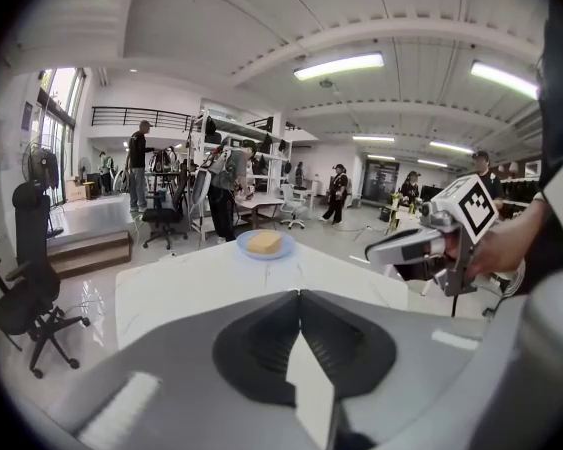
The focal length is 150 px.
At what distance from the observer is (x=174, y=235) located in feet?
7.42

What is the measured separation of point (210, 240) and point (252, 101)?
298.4cm

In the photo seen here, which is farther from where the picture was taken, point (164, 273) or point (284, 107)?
point (284, 107)

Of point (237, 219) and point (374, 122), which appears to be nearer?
point (237, 219)

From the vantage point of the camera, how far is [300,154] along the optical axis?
5.64m

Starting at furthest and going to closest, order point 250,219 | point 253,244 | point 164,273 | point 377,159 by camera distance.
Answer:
point 377,159 → point 250,219 → point 253,244 → point 164,273

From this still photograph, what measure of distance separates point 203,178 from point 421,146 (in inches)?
255.83

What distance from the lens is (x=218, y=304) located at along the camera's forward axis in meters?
0.34

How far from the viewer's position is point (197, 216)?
2.68 meters

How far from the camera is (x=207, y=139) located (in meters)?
1.92

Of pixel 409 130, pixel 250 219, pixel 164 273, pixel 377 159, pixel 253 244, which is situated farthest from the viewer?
pixel 377 159

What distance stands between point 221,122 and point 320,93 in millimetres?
2111

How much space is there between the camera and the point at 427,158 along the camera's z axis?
4109mm

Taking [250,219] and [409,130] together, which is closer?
[250,219]

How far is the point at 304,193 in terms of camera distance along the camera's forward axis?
344.5cm

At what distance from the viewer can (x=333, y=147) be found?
16.936 ft

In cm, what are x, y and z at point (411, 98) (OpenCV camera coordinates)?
(235.7, -234.0, 163.9)

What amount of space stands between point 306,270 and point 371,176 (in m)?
6.64

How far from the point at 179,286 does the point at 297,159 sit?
19.802ft

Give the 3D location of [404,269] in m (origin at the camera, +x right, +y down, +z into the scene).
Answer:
(0.186, 0.071, 0.183)

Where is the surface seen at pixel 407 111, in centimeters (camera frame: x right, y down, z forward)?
(242.6, -222.2, 189.4)

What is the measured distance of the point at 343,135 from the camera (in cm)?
454.4

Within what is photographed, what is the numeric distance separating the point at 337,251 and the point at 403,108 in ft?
10.17
